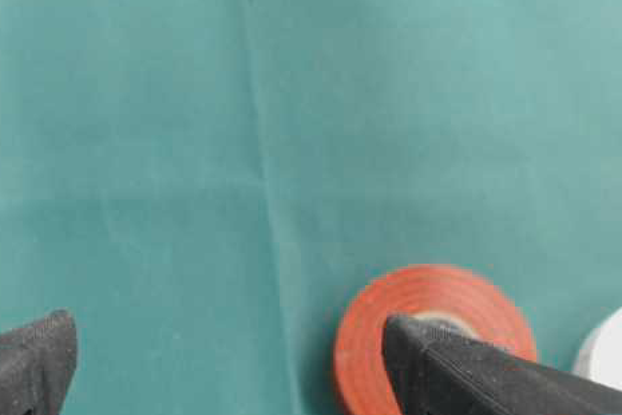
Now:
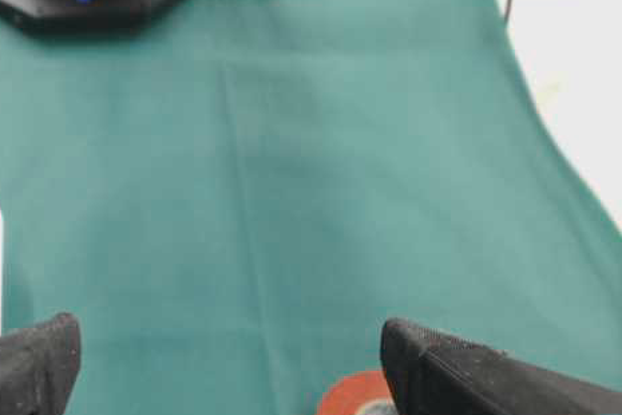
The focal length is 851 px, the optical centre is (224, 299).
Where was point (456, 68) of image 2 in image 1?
out of view
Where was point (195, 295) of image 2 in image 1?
[169, 129]
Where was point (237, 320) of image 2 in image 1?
[228, 171]
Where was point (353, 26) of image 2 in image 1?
out of view
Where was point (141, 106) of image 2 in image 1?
out of view
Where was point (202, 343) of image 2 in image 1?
[179, 208]
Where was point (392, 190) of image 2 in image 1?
out of view
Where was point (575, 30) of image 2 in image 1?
out of view
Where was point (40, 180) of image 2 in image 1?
out of view
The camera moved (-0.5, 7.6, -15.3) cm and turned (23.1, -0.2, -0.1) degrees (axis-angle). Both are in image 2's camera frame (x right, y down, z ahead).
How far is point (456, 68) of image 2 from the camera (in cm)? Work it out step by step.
Match in image 1: out of view, so can't triangulate
Depth ~ 65.6 cm
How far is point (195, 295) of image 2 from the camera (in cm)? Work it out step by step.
Match in image 1: (169, 129)
Lens distortion: small
Without the rotation = (169, 129) rotated by (-23.1, 0.2, 0.1) degrees = (172, 477)
Parallax in y = 477 - 295 = 182 px
Pixels from centre = 477 - 299 = 178 px
Depth = (focal length * move down - pixels from centre * move ahead) / parallax = (851 * 7.6 - 178 * (-15.3)) / 182 = (6467.6 - (-2723.4)) / 182 = 9191 / 182 = 50.5 cm
